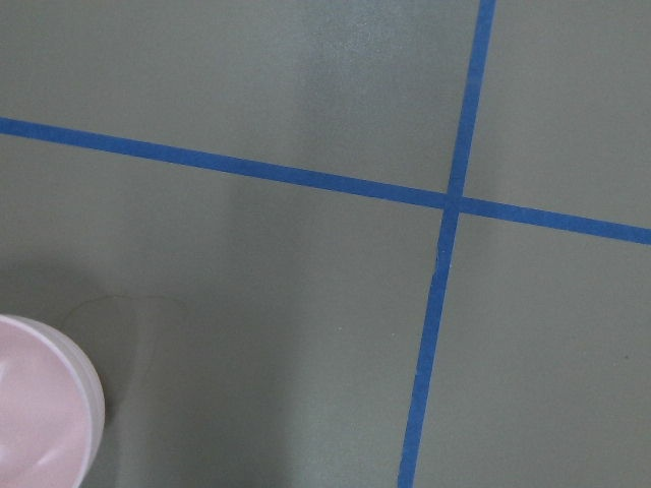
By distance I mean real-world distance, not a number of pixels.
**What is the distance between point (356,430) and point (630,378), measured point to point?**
Approx. 17.8 cm.

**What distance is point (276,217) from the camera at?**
Approx. 29.7 cm.

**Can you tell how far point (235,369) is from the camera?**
Approx. 29.6 cm.

